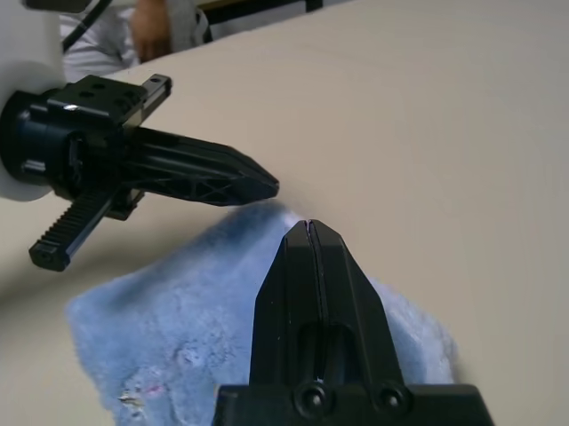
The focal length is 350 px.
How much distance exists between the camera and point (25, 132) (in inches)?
6.55

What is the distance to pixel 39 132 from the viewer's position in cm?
16.6

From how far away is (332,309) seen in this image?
8.4 cm

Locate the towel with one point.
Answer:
[177,327]

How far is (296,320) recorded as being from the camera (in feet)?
0.269

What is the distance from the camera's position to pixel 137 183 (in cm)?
18.6

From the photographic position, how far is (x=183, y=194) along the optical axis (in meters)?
0.191

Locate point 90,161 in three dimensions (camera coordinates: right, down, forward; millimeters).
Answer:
(-98, -26, 180)

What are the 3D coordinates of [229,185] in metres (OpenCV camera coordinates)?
(-0.027, -0.014, 0.189)

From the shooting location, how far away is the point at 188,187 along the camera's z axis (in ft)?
0.618

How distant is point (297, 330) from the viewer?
0.080m
